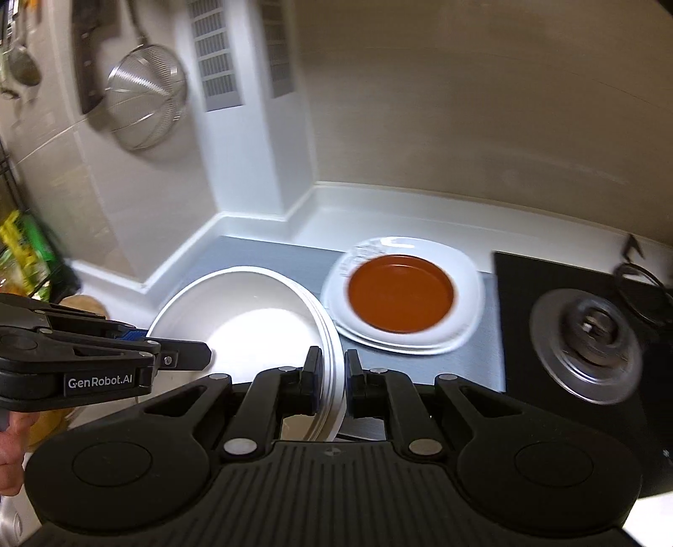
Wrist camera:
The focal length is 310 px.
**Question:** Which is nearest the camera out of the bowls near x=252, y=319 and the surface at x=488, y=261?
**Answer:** bowls near x=252, y=319

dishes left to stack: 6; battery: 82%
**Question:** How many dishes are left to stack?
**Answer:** 6 dishes

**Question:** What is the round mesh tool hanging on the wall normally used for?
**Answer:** It is normally used for straining or sifting food.

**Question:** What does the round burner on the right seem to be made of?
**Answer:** It seems to be made of metal.

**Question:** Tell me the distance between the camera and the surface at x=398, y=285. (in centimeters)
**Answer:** 43.9

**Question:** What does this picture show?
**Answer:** Black grippers, one of them holding white bowls, are in front of a kitchen counter with plates, a stove burner and utensils hanging on the wall.

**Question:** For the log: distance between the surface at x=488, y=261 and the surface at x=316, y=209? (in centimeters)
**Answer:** 36.7

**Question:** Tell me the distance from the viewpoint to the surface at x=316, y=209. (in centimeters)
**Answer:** 66.9

